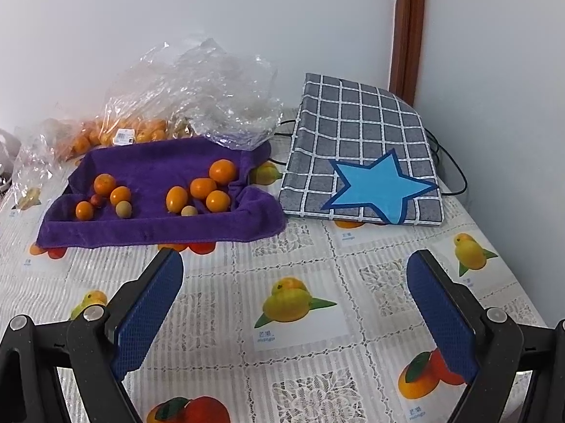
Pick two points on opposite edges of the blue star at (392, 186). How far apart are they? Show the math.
True span: about 13.4 cm
Endpoints: (338, 175), (425, 193)
Span in pixels = sqrt((425 - 338)^2 + (193 - 175)^2) = 89 px
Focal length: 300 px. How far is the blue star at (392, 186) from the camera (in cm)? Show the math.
Depth = focal length * true span / span in pixels = 300 * 13.4 / 89 = 45.2 cm
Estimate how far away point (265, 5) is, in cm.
57.4
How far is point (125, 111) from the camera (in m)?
0.569
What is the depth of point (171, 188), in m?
0.454
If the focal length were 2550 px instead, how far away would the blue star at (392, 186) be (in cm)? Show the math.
Depth = focal length * true span / span in pixels = 2550 * 13.4 / 89 = 383.9 cm
